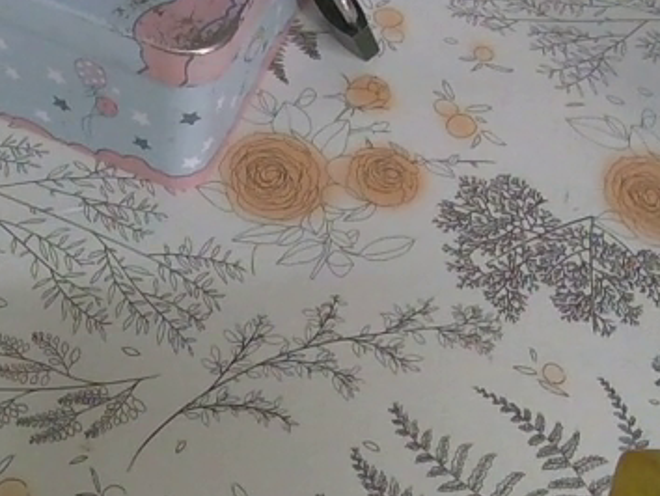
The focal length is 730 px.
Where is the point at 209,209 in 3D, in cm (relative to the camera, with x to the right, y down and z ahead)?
(-4.3, -1.4, 25.5)

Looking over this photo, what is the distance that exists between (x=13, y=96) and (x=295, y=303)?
0.397ft

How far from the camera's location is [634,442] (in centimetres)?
24.6

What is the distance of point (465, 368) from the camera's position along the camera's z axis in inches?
9.70

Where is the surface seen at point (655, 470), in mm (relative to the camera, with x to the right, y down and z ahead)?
(38, 26, 91)

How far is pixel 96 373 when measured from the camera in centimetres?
22.0

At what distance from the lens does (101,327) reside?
22.7 cm

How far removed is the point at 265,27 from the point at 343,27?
0.130 feet

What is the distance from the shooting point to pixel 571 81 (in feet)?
1.05

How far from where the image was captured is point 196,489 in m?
0.21

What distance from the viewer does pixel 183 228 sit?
0.819 feet

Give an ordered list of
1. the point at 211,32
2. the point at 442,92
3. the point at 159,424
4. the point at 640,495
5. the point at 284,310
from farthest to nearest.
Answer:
the point at 442,92 → the point at 284,310 → the point at 159,424 → the point at 211,32 → the point at 640,495

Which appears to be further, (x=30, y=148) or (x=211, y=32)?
(x=30, y=148)

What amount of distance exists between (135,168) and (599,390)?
0.17 meters

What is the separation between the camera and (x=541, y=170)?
29.3 centimetres

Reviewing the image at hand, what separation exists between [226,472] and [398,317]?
0.08 m

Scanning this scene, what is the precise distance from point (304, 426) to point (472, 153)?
0.420 feet

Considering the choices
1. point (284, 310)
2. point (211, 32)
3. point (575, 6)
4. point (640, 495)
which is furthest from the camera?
point (575, 6)

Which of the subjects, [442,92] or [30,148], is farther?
[442,92]

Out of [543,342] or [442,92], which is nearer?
[543,342]

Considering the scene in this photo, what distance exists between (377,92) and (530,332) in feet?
0.36

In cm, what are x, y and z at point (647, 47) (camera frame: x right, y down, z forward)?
(13.9, -8.9, 33.8)

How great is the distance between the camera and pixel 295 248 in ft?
0.84
